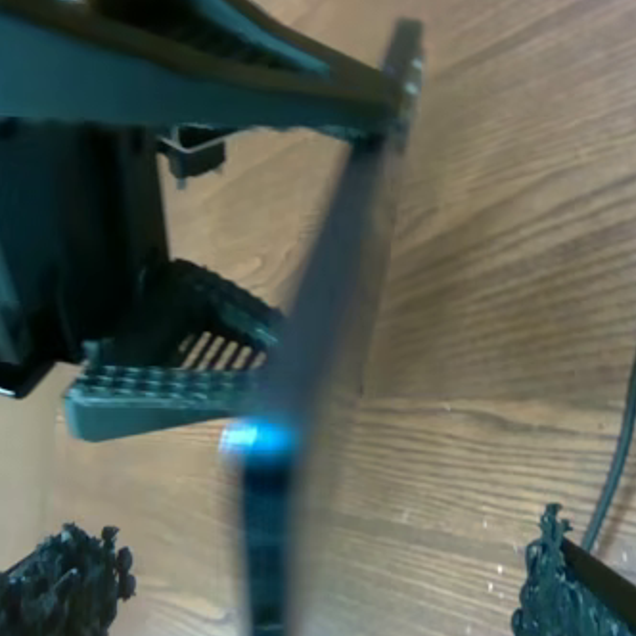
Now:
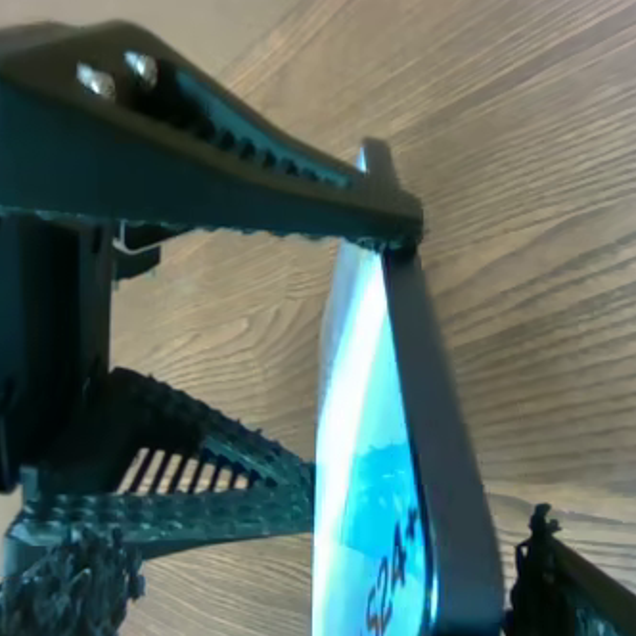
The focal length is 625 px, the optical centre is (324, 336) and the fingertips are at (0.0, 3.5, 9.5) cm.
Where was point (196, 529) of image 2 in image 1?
[218, 401]
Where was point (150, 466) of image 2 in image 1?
[196, 345]
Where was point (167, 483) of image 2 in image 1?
[207, 361]
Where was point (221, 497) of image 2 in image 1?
[247, 374]
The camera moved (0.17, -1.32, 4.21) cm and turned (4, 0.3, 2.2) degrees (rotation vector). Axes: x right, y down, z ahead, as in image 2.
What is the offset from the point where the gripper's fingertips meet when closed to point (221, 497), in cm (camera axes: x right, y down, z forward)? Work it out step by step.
In image 1: (247, 374)
Lens distortion: small
Without the rotation = (247, 374) rotated by (-4, -0.3, -2.2) degrees = (246, 421)
Disparity in y = 421 - 497 = -76 px
Pixels from centre = 421 - 336 = 85 px
Depth = (focal length · move down - pixels from centre · move ahead) / disparity = (625 · (-1.32) - 85 · 4.21) / (-76) = (-825 - 357.85) / (-76) = -1182.85 / (-76) = 15.6 cm
Right of the camera = (x - centre x) · depth / focal length = (221 - 324) · 15.6 / 625 = -2.6 cm
Down from the camera = (y - centre y) · depth / focal length = (497 - 336) · 15.6 / 625 = 4.0 cm
Offset = (right, down, depth) - fingertips = (-2.6, 4.0, 15.6) - (0.0, 3.5, 9.5) = (-2.6, 0.5, 6.1) cm
If I closed now, would that point be between the fingertips? no
